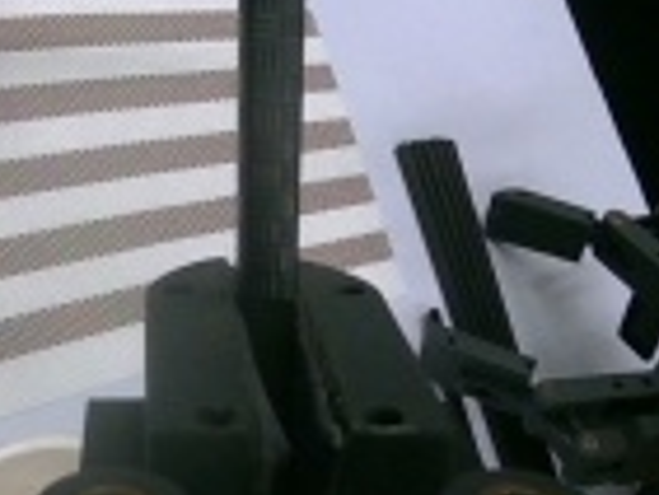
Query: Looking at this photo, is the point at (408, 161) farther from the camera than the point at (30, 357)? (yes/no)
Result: yes
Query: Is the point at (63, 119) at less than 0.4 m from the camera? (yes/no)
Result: yes
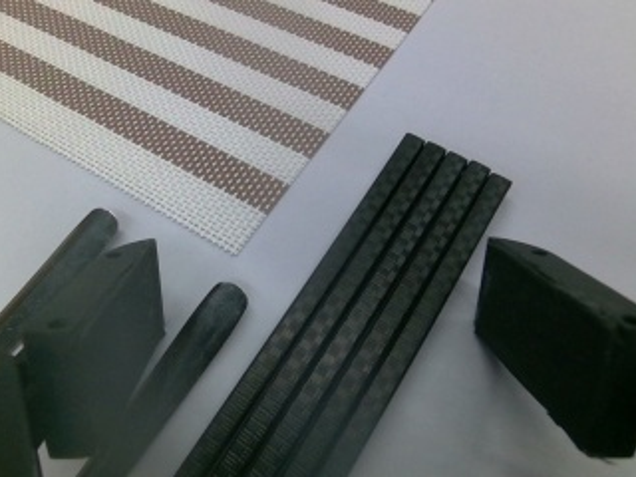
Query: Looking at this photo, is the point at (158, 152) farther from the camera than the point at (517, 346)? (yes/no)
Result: yes
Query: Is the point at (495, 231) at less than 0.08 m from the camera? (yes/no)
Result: no
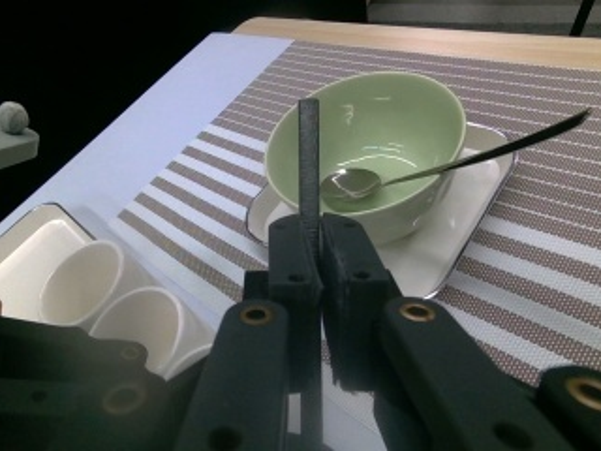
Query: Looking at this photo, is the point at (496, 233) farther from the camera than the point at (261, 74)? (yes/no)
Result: no
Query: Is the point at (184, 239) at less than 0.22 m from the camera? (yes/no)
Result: no
